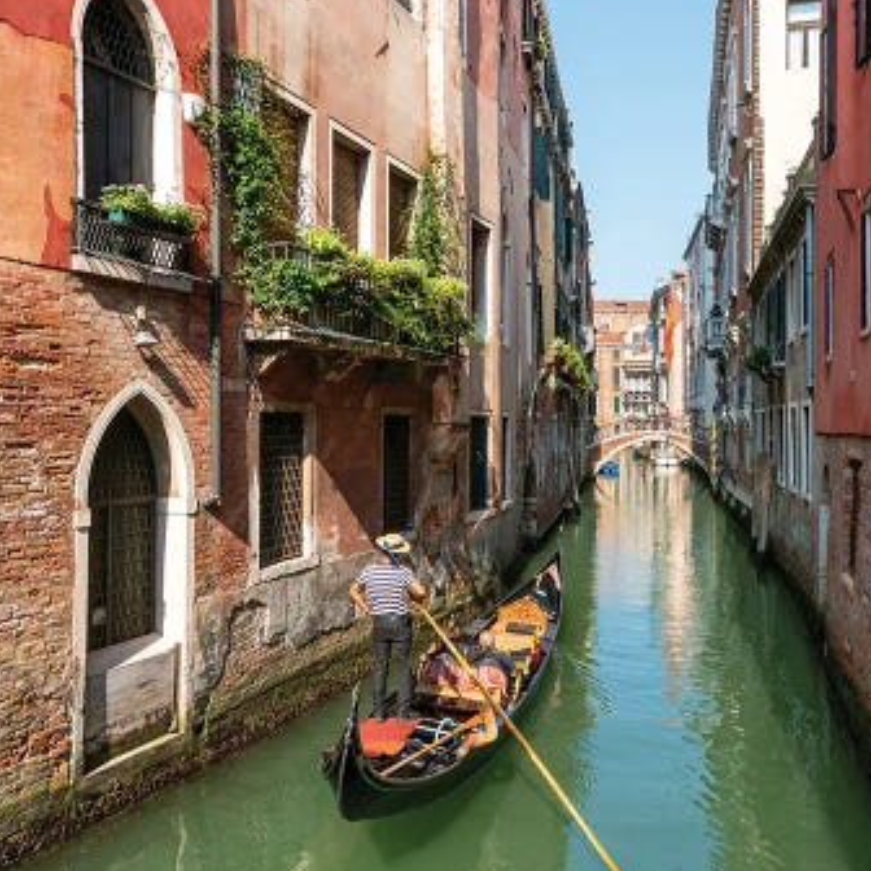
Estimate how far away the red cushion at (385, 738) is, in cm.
619.9
